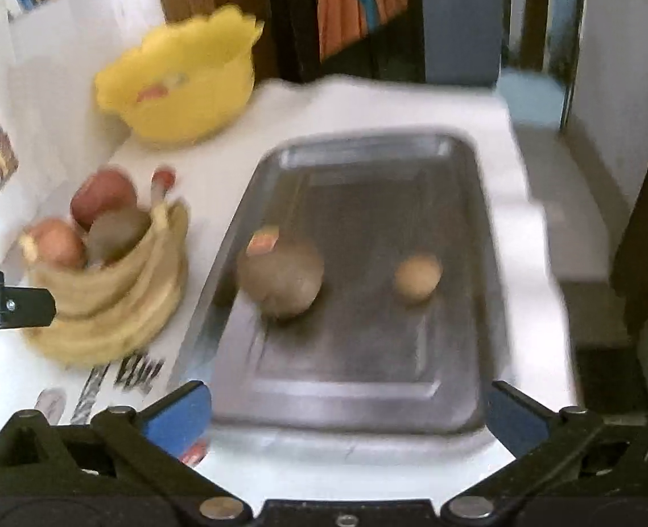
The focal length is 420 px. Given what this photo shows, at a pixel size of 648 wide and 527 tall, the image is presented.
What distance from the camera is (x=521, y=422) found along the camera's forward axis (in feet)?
0.309

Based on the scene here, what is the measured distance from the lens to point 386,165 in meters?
0.385

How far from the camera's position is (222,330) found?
28.5 cm

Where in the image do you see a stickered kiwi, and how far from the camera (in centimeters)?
[279, 281], 25.6 centimeters

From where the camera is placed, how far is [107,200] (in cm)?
34.7

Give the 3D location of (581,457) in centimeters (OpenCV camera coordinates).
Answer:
(4.9, 3.7, 6.4)

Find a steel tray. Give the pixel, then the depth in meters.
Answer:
(462,254), 0.293 meters

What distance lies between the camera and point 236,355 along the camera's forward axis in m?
0.270

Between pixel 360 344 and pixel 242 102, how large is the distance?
0.342 meters

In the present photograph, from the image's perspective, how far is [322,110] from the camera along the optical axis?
48.9 cm

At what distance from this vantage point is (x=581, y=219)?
3.820 ft

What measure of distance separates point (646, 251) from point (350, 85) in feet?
2.633

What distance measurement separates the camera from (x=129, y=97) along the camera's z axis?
486 mm

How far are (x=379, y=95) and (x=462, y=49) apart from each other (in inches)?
58.93

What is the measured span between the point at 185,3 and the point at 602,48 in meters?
1.275

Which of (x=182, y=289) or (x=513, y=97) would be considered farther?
(x=513, y=97)

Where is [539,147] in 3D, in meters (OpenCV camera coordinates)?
(0.827, -0.460, 1.456)

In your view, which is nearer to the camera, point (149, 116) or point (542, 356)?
point (542, 356)

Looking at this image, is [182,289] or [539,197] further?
[539,197]

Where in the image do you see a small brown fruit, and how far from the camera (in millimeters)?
(417, 277), 262 millimeters
